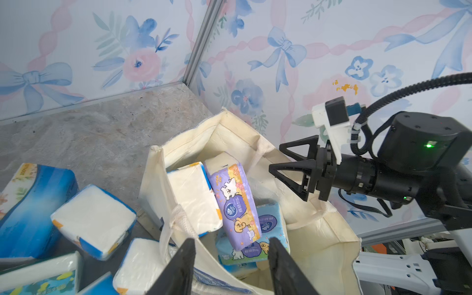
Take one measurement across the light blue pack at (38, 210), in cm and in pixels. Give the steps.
Real size ≈ 13.8 cm
Edges: (38, 164), (38, 258)
Size in the image = 258 - 164 = 94 px
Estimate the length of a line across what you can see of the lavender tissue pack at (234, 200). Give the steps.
Real size ≈ 5.2 cm
Edges: (218, 205), (252, 195)
Size in the image = sqrt((252 - 218)^2 + (205 - 195)^2) = 35 px
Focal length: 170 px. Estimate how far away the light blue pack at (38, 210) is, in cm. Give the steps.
Depth = focal length * real size / size in the image = 170 * 13.8 / 94 = 25.0 cm
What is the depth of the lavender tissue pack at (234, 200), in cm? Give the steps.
Depth = focal length * real size / size in the image = 170 * 5.2 / 35 = 25.3 cm
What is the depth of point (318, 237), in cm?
32.5
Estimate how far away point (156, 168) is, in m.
0.196
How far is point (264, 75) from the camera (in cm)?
62.3
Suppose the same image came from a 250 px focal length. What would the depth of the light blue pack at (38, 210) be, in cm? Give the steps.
Depth = focal length * real size / size in the image = 250 * 13.8 / 94 = 36.7 cm
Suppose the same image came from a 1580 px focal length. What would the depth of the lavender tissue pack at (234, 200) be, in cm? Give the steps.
Depth = focal length * real size / size in the image = 1580 * 5.2 / 35 = 234.7 cm
